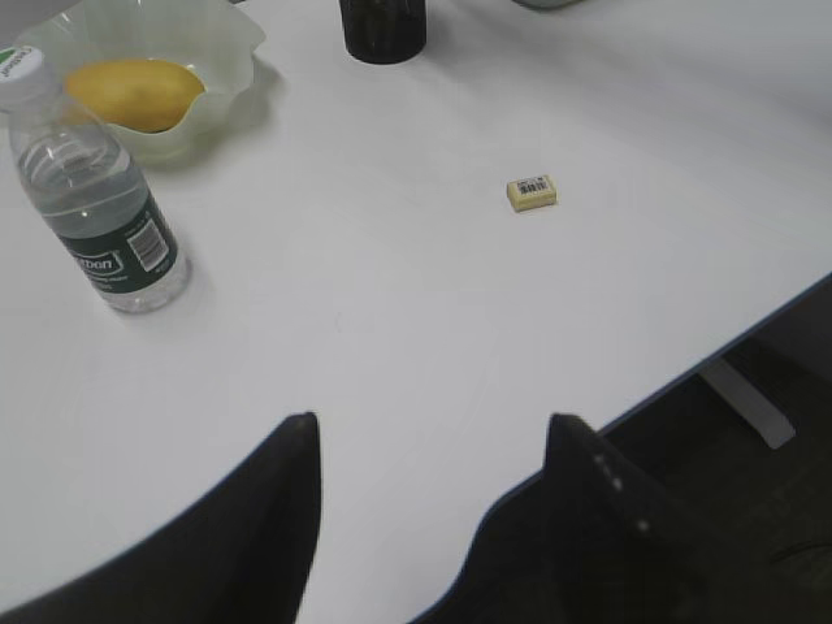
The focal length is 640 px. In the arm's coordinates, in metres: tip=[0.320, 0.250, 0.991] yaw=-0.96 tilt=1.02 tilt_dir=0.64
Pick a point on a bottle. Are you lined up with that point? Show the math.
Bottle: at (105, 208)
Going straight down, the gripper lands: below the picture
Error right in the picture ≈ -0.183 m
Error up in the picture ≈ 0.205 m
Picture right, in the arm's axes = (cos(yaw), sin(yaw)) = (cos(-0.96), sin(-0.96)) = (0.574, -0.819)
Picture up, in the arm's axes = (-sin(yaw), cos(yaw)) = (0.819, 0.574)
Move = error right * picture right + error up * picture up = -0.183 * (0.574, -0.819) + 0.205 * (0.819, 0.574) = (0.063, 0.268) m
New position = tip + move = (0.320, 0.250) + (0.063, 0.268) = (0.383, 0.518) m
Length of the move = sqrt(0.063^2 + 0.268^2) = 0.275 m
Lined up (within 0.02 m)? 0.275 >= 0.02, so no
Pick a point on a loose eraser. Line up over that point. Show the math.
Loose eraser: at (534, 194)
Going straight down, the gripper lands: below the picture
Error right in the picture ≈ 0.072 m
Error up in the picture ≈ 0.293 m
Picture right, in the arm's axes = (cos(yaw), sin(yaw)) = (cos(-0.96), sin(-0.96)) = (0.574, -0.819)
Picture up, in the arm's axes = (-sin(yaw), cos(yaw)) = (0.819, 0.574)
Move = error right * picture right + error up * picture up = 0.072 * (0.574, -0.819) + 0.293 * (0.819, 0.574) = (0.281, 0.109) m
New position = tip + move = (0.320, 0.250) + (0.281, 0.109) = (0.601, 0.359) m
Length of the move = sqrt(0.281^2 + 0.109^2) = 0.301 m
Lined up to begin with (within 0.02 m)? 0.301 >= 0.02, so no
